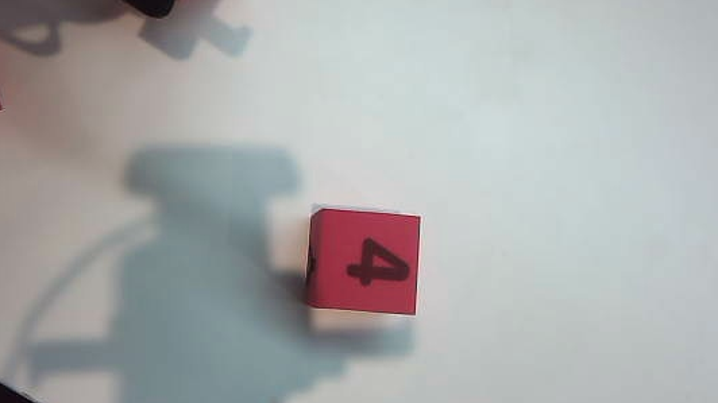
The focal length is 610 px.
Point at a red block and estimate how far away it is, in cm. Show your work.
Pixel: (362, 254)
Opposite edges: (359, 310), (366, 212)
Size in pixels = √((366 - 359)² + (310 - 212)²) = 98 px
True size ≈ 4.9 cm
Depth = focal length · true size / size in pixels = 610 · 4.9 / 98 = 30.5 cm
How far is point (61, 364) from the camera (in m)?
0.32
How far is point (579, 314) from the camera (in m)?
0.37
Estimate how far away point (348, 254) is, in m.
0.30
